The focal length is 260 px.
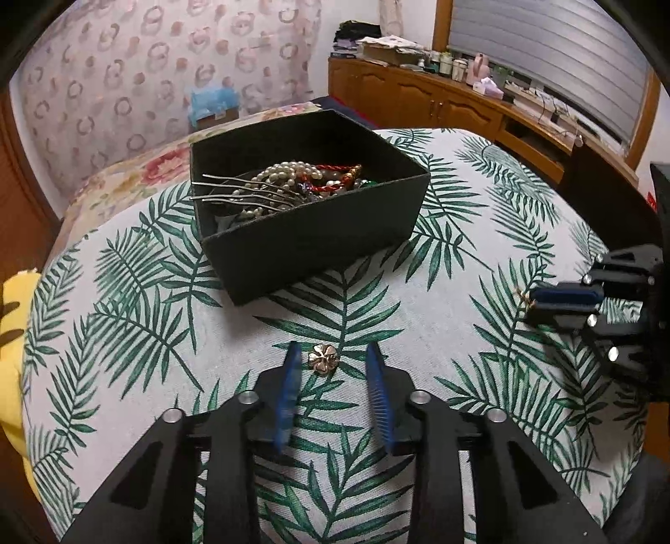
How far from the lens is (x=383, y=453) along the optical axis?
101 mm

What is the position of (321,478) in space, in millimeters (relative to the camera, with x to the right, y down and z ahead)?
(-6, 89, 94)

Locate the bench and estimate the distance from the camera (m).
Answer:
(482, 234), 0.187 m

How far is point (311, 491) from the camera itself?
90 mm

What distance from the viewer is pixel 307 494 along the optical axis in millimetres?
89

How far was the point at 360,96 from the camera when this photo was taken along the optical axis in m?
1.508

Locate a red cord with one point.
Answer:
(335, 169)

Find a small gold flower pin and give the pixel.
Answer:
(321, 356)

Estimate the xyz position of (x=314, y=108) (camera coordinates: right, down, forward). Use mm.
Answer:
(-104, -901, 1093)

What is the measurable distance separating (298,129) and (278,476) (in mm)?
242

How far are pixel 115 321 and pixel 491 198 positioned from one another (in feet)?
1.141

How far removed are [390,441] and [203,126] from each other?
6.139ft

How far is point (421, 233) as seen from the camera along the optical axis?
0.183m

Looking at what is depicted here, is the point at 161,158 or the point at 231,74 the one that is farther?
the point at 231,74

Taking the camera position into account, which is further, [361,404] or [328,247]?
[328,247]

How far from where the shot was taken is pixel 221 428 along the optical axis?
0.062 m

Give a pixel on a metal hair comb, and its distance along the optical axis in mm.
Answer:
[269,191], 168 mm

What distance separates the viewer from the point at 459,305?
0.149m

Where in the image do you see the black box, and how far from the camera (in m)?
(318, 251), 0.139 m

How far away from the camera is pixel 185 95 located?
47.61 inches

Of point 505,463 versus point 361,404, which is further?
point 361,404

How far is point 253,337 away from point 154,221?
156 millimetres
